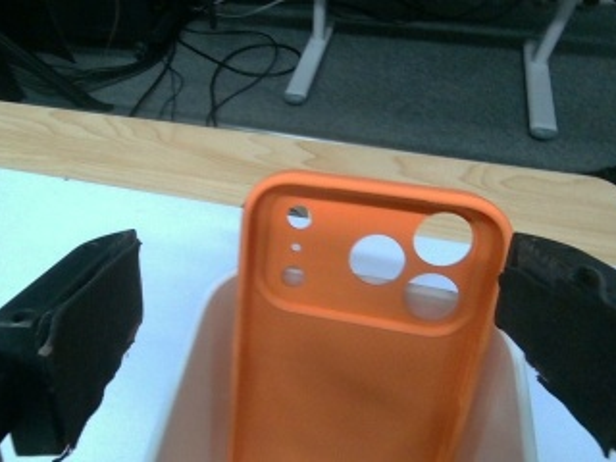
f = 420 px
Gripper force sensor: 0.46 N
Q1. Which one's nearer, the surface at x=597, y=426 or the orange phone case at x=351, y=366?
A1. surface at x=597, y=426

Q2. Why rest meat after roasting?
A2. Resting helps the meat keep its juices when it is cut.

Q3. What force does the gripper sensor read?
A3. The gripper force sensor reads 0.46 N.

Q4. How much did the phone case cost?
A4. Can't tell from the photo.

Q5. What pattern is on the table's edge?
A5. The edge has a light wood-grain pattern.

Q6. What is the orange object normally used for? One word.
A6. Protection

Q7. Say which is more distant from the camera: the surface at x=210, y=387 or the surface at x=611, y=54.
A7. surface at x=611, y=54

